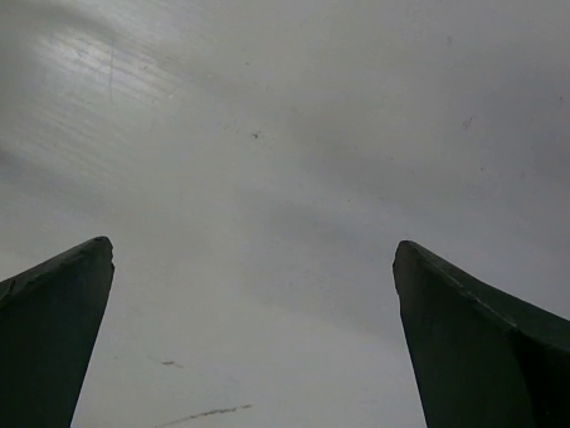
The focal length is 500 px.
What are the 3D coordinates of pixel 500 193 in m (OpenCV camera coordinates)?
(0.101, -0.010, 0.235)

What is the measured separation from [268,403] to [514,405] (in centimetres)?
25.3

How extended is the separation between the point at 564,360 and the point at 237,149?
0.19 meters

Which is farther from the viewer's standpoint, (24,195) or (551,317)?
(24,195)

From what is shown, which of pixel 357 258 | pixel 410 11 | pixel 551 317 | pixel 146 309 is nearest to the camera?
pixel 551 317

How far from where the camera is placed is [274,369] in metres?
0.30

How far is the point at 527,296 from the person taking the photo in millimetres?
259

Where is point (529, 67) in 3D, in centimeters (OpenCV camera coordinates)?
(10.3, -6.2, 20.9)

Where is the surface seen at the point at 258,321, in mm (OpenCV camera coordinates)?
(-15, 61, 283)

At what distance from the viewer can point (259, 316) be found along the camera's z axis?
28.1cm

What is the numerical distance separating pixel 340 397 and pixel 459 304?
0.736 ft

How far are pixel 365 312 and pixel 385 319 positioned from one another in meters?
0.01

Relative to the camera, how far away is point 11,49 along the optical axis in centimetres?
22.3

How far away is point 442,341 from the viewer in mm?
109

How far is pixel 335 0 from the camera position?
0.20 meters

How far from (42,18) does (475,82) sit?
7.68 inches

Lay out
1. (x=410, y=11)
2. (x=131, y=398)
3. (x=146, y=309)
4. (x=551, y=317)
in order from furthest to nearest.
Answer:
1. (x=131, y=398)
2. (x=146, y=309)
3. (x=410, y=11)
4. (x=551, y=317)

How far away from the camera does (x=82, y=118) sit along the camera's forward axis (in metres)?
0.24

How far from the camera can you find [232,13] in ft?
0.69

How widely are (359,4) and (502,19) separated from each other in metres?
0.06

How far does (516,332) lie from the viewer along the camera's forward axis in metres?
0.08

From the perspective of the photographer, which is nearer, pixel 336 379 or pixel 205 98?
pixel 205 98

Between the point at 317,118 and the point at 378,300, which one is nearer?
the point at 317,118
